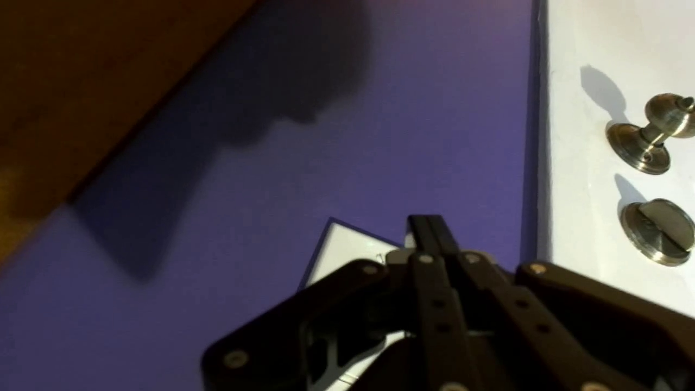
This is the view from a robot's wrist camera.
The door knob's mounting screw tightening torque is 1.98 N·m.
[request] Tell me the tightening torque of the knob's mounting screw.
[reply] The mounting screw's tightening torque is 1.98 N·m.
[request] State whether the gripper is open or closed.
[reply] It looks closed.
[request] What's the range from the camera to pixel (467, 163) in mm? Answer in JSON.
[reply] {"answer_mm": 339}
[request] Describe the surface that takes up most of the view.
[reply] It is a flat, plain purple-blue surface with dark shadows falling across it.
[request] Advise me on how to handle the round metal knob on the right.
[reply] Grip it gently around its rounded head and avoid scratching the shiny finish.
